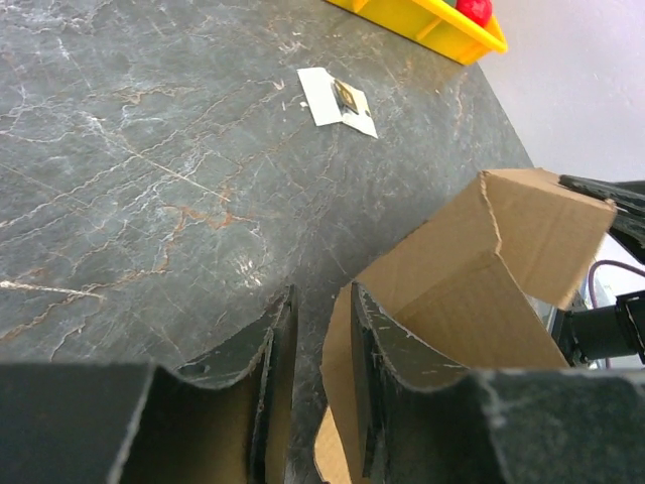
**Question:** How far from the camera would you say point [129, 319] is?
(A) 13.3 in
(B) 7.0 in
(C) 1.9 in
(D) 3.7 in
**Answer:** B

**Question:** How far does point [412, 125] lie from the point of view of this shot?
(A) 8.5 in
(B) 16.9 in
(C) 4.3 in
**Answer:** B

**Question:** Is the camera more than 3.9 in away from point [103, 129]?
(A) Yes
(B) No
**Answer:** A

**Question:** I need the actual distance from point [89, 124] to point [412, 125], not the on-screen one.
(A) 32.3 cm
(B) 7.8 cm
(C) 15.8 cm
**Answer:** A

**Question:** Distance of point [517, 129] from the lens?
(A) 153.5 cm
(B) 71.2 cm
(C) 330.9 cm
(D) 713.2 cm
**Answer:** B

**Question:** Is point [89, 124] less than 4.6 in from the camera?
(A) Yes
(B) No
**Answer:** B

